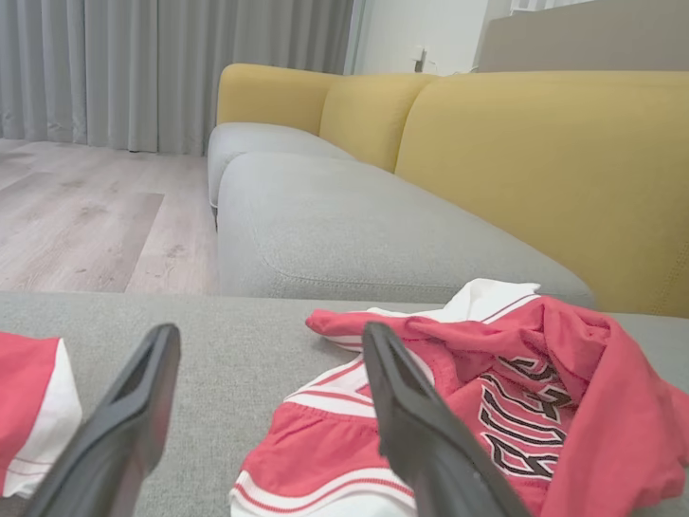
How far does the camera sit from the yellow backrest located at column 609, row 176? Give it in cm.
86cm
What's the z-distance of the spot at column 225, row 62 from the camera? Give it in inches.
132in
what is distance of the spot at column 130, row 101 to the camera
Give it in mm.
3235mm
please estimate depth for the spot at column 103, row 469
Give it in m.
0.06m
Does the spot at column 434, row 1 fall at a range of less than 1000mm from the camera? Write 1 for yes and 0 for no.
0
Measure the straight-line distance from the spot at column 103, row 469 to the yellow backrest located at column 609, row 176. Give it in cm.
95cm
